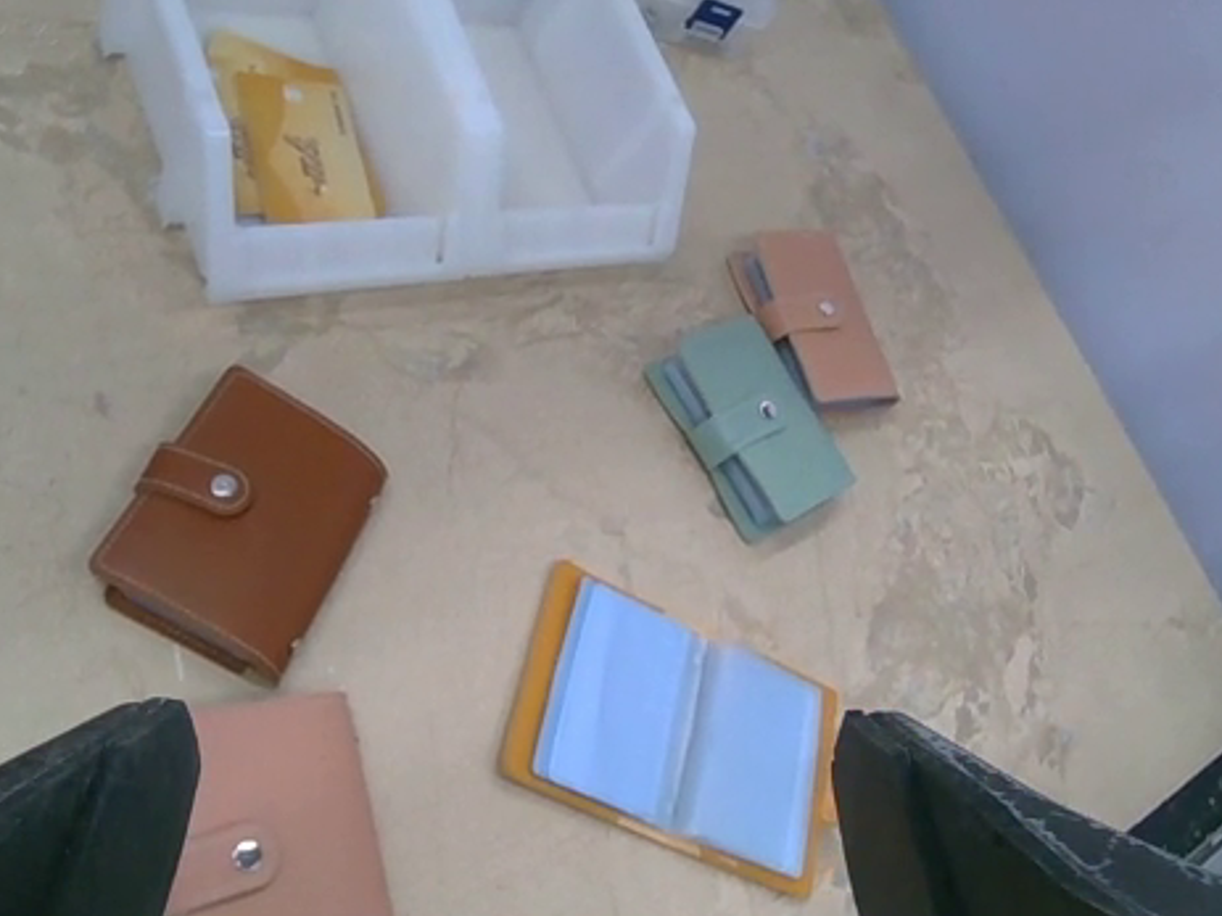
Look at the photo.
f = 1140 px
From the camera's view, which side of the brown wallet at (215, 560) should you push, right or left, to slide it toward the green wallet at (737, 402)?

Left.

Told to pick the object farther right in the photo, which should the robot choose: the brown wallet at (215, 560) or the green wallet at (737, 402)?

The green wallet.

